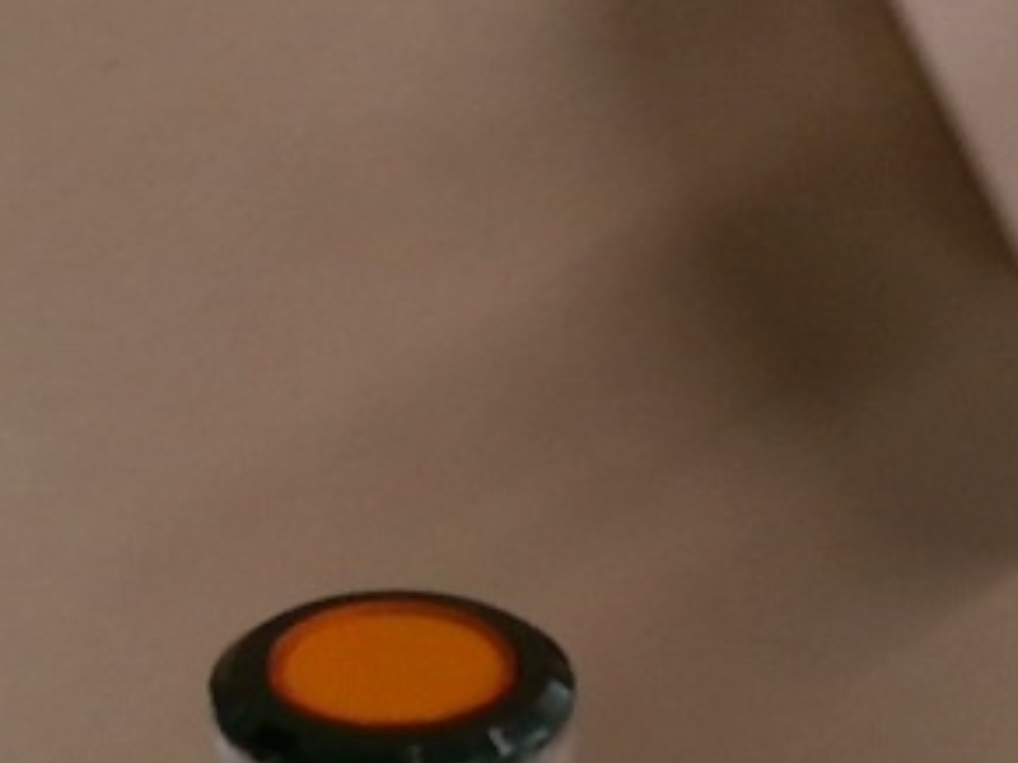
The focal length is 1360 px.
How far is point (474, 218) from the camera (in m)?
0.391
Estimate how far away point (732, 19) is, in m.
0.399
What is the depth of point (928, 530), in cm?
43.3
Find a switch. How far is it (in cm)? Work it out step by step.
Location: (393, 740)
Edges: (218, 747), (564, 747)
Apparent size = 564 - 218 = 346 px
Real size ≈ 3.3 cm
Depth = focal length × real size / apparent size = 1360 × 3.3 / 346 = 13.0 cm
